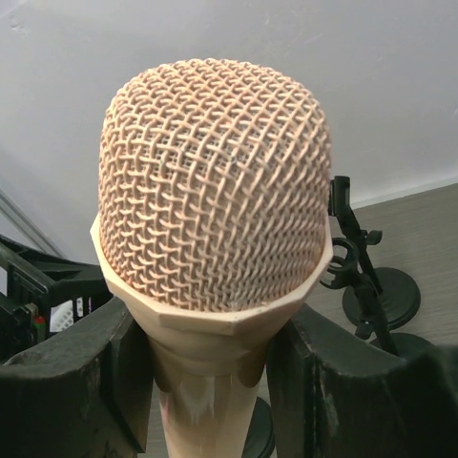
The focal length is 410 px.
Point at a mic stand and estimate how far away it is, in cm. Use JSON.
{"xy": [397, 290], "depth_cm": 60.1}
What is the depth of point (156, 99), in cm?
7.3
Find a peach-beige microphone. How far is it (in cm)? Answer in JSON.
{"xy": [211, 234], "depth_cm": 7.0}
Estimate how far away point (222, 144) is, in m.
0.068
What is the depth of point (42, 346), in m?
0.082
